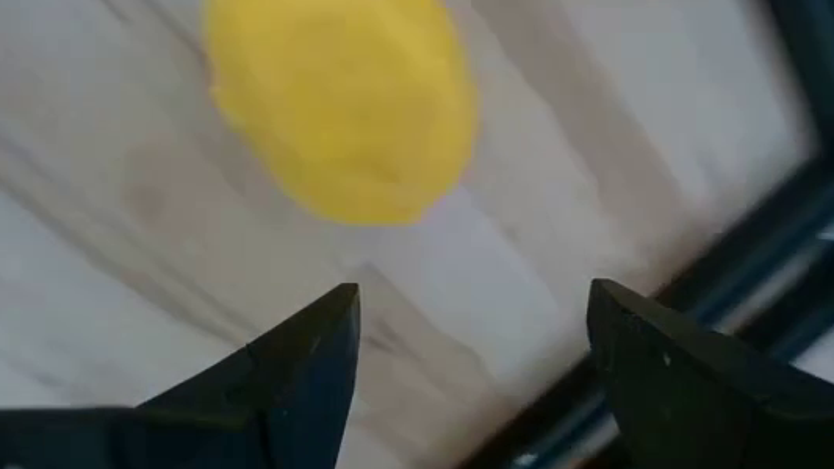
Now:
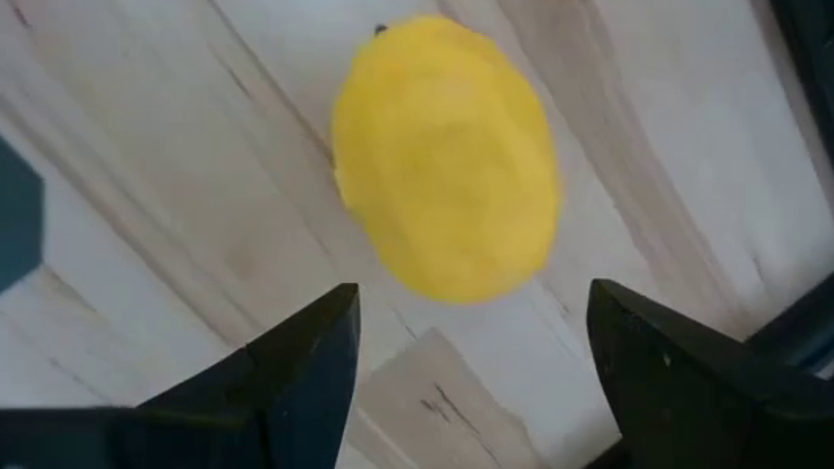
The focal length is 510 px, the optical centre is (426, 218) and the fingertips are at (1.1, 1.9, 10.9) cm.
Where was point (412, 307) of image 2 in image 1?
[334, 239]
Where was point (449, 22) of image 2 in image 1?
out of view
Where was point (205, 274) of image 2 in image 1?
[103, 220]
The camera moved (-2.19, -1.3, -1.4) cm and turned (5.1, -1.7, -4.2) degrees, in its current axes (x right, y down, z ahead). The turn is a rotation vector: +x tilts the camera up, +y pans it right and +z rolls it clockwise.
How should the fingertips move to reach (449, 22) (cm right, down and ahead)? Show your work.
Match in image 1: out of view, so can't triangulate
Estimated depth ≈ 16.4 cm
Right of the camera = (x - centre x) * depth / focal length = (449 - 426) * 16.4 / 510 = 0.7 cm
Down from the camera = (y - centre y) * depth / focal length = (22 - 218) * 16.4 / 510 = -6.3 cm
From the fingertips = (right, down, depth) - fingertips = (0.7, -6.3, 16.4) - (1.1, 1.9, 10.9) = (-0.4, -8.2, 5.5) cm
Between the fingers? no
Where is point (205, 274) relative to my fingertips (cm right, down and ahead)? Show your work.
Match in image 1: (103, 220)
Lens distortion: small
With the camera's turn undone = (103, 220) rotated by (-5.1, 1.7, 4.2) degrees = (122, 242)
Disparity in x = 122 - 205 = -83 px
Pixels from centre = 122 - 426 = -304 px
Depth = (focal length * move right - pixels from centre * move ahead) / disparity = (510 * (-2.19) - (-304) * (-1.4)) / (-83) = (-1116.9 - 425.6) / (-83) = -1542.5 / (-83) = 18.6 cm
Right of the camera = (x - centre x) * depth / focal length = (205 - 426) * 18.6 / 510 = -8.1 cm
Down from the camera = (y - centre y) * depth / focal length = (274 - 218) * 18.6 / 510 = 2.0 cm
From the fingertips = (right, down, depth) - fingertips = (-8.1, 2.0, 18.6) - (1.1, 1.9, 10.9) = (-9.2, 0.1, 7.7) cm
Between the fingers? no
